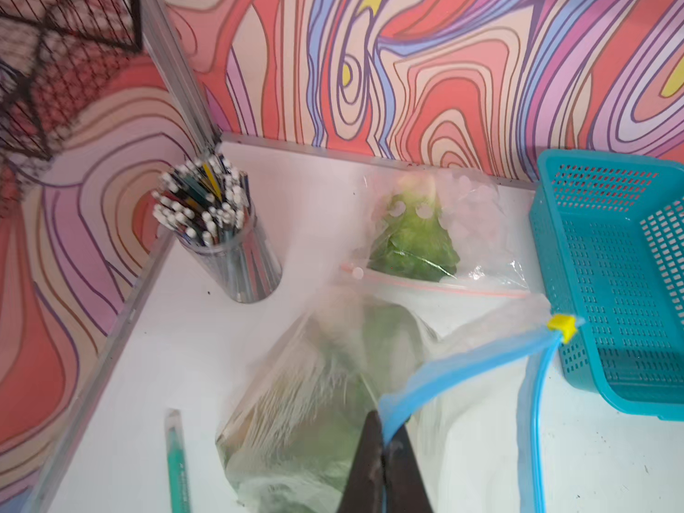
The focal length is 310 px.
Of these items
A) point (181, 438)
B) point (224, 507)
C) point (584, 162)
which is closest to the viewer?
point (224, 507)

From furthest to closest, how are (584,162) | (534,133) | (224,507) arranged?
(534,133), (584,162), (224,507)

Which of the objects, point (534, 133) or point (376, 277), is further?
point (534, 133)

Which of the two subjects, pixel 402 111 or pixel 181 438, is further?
pixel 402 111

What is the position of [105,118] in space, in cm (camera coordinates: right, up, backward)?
(-29.2, 16.2, -42.6)

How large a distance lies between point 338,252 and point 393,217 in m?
0.118

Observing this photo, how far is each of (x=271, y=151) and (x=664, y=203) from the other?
684 millimetres

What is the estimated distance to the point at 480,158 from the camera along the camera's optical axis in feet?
1.835

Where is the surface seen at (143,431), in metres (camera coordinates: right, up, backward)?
(-0.226, -0.190, -0.392)

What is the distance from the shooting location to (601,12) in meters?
0.349

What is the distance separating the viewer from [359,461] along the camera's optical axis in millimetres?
74

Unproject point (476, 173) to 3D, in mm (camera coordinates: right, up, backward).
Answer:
(219, 127, -474)

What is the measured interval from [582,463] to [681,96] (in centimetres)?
50.9

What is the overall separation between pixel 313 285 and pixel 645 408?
1.363 feet

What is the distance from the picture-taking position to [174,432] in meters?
0.386

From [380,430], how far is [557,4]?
0.510m

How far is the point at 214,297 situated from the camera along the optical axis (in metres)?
0.464

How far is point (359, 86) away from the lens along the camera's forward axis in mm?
500

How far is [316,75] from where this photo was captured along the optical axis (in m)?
0.501

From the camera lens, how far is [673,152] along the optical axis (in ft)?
1.516

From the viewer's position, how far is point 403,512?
5.9 centimetres

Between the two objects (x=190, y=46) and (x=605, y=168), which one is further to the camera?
(x=190, y=46)

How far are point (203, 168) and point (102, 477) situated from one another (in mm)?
335
